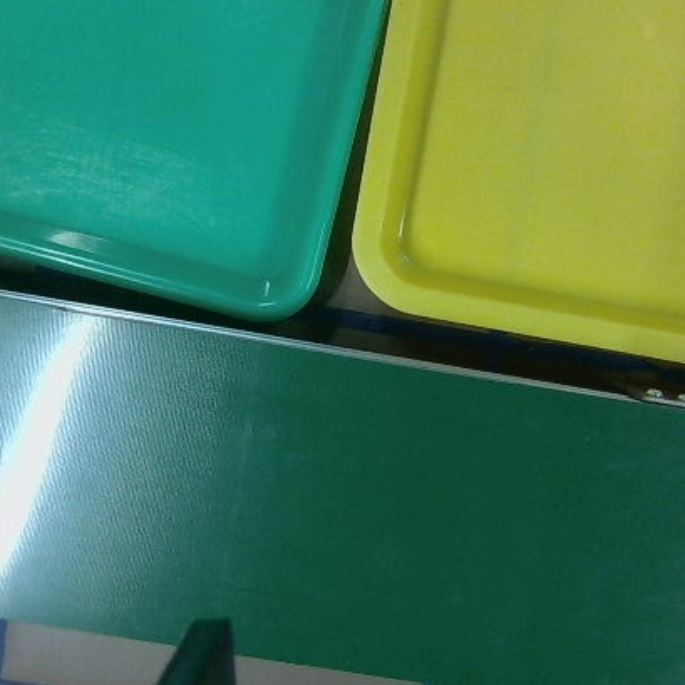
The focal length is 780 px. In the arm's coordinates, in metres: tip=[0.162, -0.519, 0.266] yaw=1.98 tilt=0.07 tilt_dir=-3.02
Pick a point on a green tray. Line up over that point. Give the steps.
Green tray: at (126, 118)
Where the gripper would land: (426, 460)
Gap right in the image: about -0.149 m
Gap up in the image: about 0.174 m
Image right, in the arm's axes = (cos(yaw), sin(yaw)) = (cos(1.98), sin(1.98)) = (-0.398, 0.917)
Image up, in the arm's axes = (-sin(yaw), cos(yaw)) = (-0.917, -0.398)
Move = gap right * image right + gap up * image up = -0.149 * (-0.398, 0.917) + 0.174 * (-0.917, -0.398) = (-0.100, -0.206) m
Goal = tip + move = (0.162, -0.519) + (-0.100, -0.206) = (0.062, -0.725) m
Distance to move = sqrt((-0.100)^2 + (-0.206)^2) = 0.229 m
Lined up before the move (within 0.02 m)? 0.229 >= 0.02, so no
